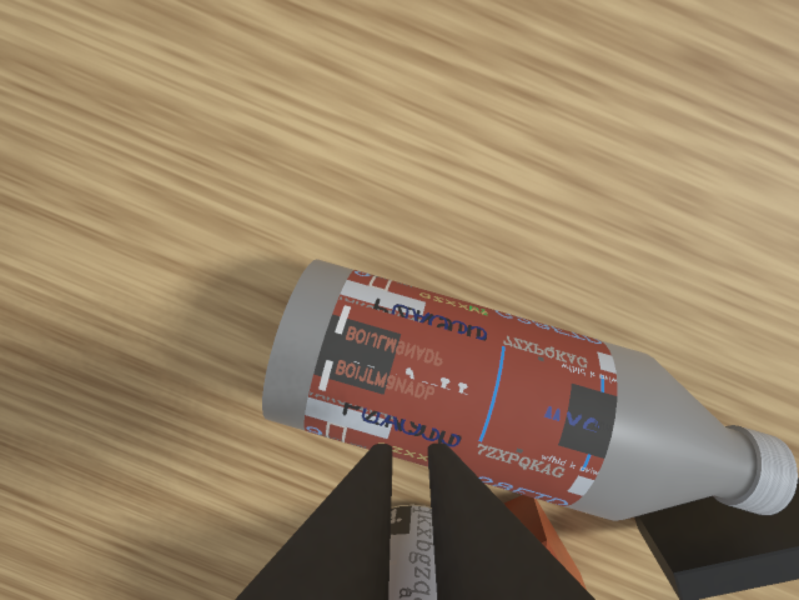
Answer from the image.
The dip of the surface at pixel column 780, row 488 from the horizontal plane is 10 degrees.
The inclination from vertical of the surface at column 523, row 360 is 42 degrees.
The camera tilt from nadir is 14 degrees.
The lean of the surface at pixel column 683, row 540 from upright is 0 degrees.
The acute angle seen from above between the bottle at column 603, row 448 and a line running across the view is 15 degrees.
